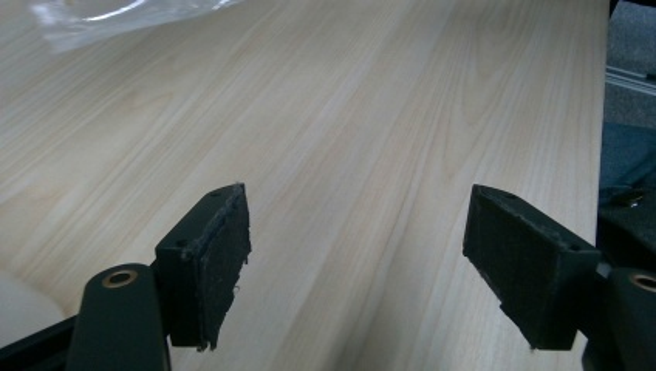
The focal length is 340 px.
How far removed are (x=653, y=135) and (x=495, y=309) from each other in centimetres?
29.0

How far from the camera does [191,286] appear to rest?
0.215 feet

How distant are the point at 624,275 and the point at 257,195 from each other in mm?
137

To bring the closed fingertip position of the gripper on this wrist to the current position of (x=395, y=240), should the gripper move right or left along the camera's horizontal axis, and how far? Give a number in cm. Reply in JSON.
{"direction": "right", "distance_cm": 2.1}

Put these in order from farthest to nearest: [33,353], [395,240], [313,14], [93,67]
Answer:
1. [313,14]
2. [93,67]
3. [395,240]
4. [33,353]

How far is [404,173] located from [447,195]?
24mm

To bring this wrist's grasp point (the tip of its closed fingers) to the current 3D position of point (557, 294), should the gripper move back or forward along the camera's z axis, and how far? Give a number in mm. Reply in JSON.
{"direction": "back", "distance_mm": 46}

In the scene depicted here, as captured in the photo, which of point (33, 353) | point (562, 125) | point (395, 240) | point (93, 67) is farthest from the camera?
point (93, 67)

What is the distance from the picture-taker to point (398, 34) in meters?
0.234

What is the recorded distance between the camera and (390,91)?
0.668 ft

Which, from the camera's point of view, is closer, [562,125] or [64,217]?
[64,217]

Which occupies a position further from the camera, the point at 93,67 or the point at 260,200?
the point at 93,67

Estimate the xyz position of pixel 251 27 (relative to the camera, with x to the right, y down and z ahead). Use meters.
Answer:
(-0.054, -0.113, 0.239)

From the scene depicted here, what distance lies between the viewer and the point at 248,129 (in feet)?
0.618

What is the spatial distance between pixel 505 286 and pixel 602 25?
26.2cm

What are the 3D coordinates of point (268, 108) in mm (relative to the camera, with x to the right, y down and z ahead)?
(-34, -45, 196)

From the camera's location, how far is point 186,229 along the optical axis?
7.1cm

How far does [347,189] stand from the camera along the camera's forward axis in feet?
0.549

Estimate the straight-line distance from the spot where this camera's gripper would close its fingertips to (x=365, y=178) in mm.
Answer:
60

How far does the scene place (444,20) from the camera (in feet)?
0.795

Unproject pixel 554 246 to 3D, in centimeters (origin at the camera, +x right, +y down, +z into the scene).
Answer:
(4.6, 1.2, 6.6)

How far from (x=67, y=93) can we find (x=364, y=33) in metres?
0.195

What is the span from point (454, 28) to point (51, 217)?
268 mm

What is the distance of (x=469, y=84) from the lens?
0.207 metres

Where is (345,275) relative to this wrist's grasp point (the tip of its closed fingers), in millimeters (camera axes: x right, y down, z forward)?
(-2, 33, 32)

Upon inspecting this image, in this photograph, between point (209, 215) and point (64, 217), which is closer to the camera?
point (209, 215)

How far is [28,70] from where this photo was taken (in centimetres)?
21.5
